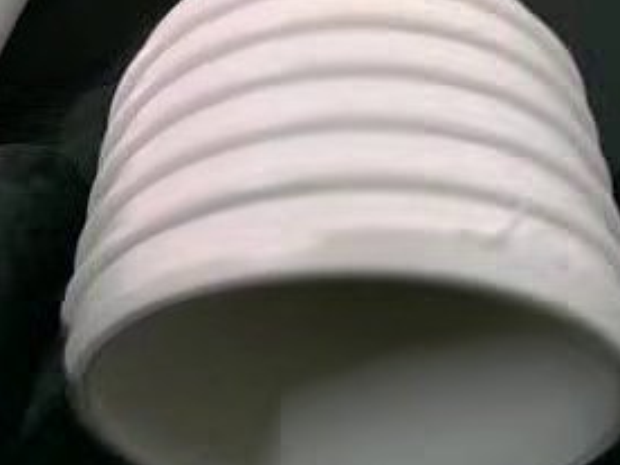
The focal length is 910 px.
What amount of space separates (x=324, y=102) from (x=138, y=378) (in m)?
0.030

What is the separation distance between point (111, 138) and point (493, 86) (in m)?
0.035

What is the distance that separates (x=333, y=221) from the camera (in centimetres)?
6.2

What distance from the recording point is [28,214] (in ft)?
0.259

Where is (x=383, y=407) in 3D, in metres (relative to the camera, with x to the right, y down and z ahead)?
(0.007, 0.017, 0.092)

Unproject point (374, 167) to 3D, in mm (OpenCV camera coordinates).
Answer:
(4, -5, 64)

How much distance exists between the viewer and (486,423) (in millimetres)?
88

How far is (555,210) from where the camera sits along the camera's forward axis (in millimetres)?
69

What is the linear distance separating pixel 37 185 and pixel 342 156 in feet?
0.107

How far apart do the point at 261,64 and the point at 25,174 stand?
2.6 centimetres

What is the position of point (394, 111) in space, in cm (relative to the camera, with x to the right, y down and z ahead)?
(0.6, -0.9, 6.8)

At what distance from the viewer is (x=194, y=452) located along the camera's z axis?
0.279 feet

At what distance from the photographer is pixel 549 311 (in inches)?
2.62

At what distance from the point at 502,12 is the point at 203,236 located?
35 mm

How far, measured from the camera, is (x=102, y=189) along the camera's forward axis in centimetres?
7.9

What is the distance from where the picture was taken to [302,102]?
0.069 metres

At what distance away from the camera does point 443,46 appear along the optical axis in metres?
0.074

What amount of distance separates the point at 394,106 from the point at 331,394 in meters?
0.035
